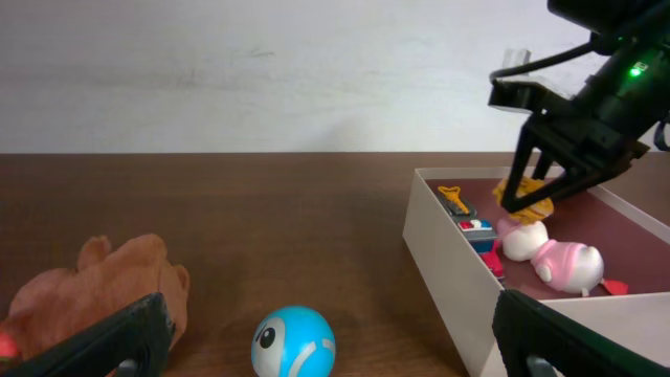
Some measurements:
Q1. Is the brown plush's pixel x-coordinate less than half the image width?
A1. yes

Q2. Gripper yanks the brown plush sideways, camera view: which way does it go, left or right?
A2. right

